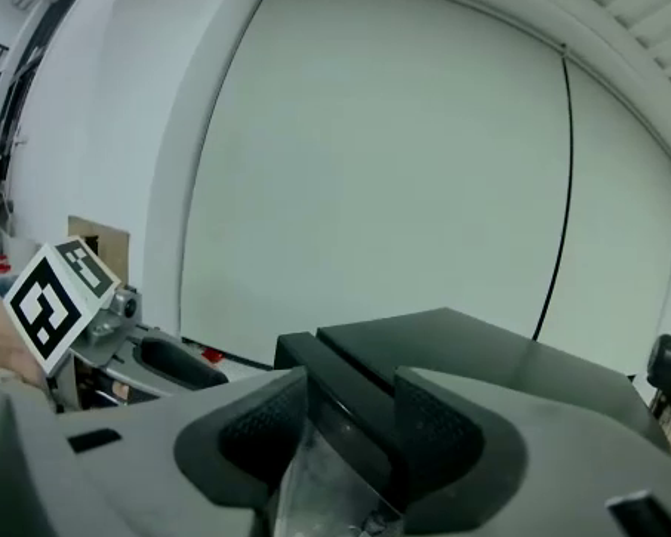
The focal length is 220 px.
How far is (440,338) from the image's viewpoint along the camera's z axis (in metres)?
0.25

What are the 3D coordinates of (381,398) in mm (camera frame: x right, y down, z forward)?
(30, 89, 138)

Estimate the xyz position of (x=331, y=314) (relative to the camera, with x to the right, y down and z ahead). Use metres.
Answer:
(-0.019, 0.192, 0.925)

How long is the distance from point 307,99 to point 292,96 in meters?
0.07

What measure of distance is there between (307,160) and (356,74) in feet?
1.47

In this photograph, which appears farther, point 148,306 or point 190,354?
point 148,306

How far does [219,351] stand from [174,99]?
118.7cm

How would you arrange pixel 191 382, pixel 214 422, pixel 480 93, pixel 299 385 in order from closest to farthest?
pixel 214 422 < pixel 299 385 < pixel 191 382 < pixel 480 93

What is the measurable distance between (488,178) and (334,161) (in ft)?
2.15

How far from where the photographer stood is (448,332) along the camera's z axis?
280mm

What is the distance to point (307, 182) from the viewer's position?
0.85 metres

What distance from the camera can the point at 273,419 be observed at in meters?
0.08

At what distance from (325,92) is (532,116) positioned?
999mm

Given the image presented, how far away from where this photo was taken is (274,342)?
0.96 metres

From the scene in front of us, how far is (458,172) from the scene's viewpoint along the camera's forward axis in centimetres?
80.2

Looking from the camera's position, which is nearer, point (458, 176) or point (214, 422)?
point (214, 422)

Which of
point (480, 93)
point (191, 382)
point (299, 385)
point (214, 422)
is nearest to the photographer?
point (214, 422)

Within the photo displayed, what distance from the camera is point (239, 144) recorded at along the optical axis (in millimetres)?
850

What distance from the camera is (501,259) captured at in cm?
83.8

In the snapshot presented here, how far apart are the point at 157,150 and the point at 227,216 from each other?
38.8 centimetres

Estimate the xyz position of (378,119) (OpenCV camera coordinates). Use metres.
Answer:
(0.169, -0.608, 0.797)

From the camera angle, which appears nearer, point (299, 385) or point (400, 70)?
point (299, 385)

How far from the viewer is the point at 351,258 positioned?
0.88 m
